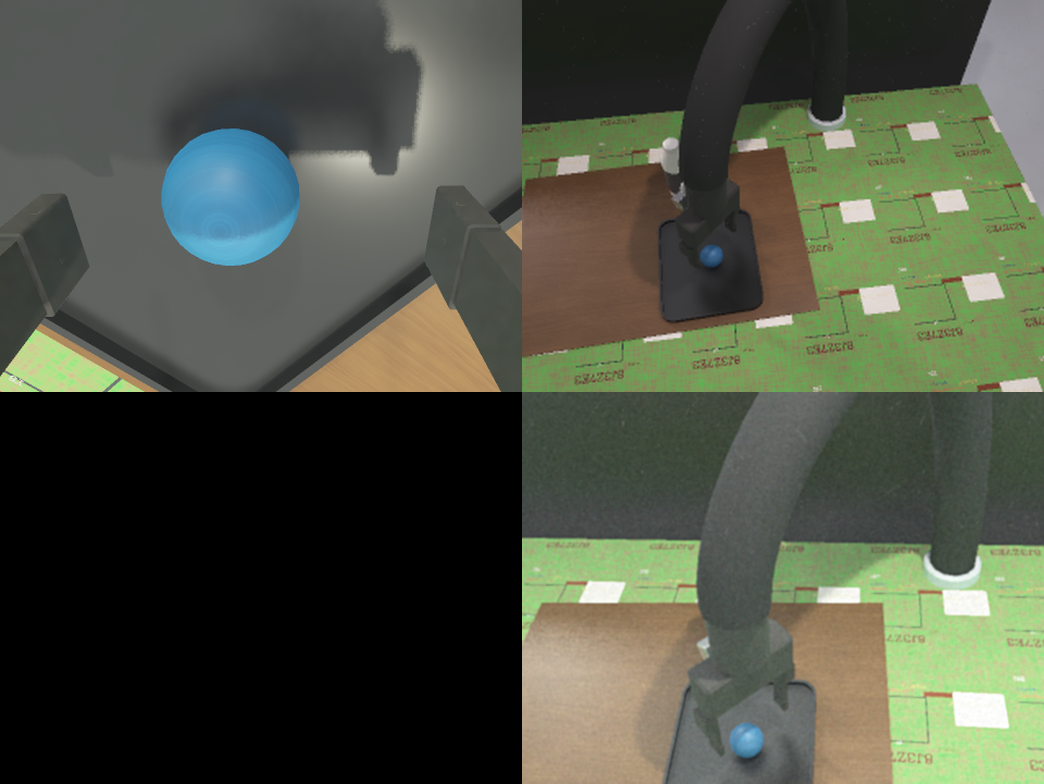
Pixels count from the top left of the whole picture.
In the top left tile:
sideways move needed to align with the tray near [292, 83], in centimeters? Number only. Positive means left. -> -1.0
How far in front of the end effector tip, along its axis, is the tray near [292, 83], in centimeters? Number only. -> 4.4
